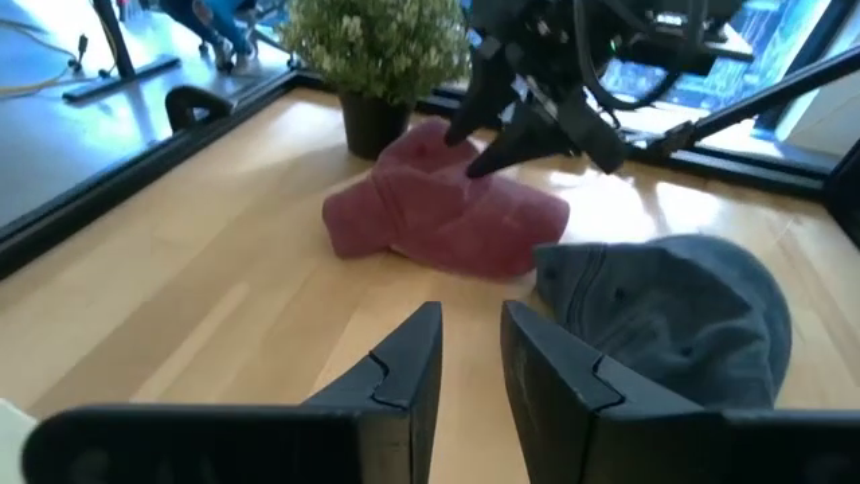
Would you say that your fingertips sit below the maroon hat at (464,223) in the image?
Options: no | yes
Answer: yes
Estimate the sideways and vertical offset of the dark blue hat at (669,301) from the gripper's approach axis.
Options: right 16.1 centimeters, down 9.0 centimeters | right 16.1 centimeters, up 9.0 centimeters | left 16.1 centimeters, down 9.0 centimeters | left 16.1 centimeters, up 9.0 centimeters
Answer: right 16.1 centimeters, down 9.0 centimeters
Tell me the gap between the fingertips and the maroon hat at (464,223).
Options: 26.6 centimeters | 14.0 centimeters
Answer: 26.6 centimeters
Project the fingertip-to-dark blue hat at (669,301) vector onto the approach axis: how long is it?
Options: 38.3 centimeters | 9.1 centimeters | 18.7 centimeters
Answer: 18.7 centimeters
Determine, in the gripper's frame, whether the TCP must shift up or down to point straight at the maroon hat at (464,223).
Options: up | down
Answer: down
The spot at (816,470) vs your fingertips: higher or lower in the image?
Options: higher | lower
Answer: lower
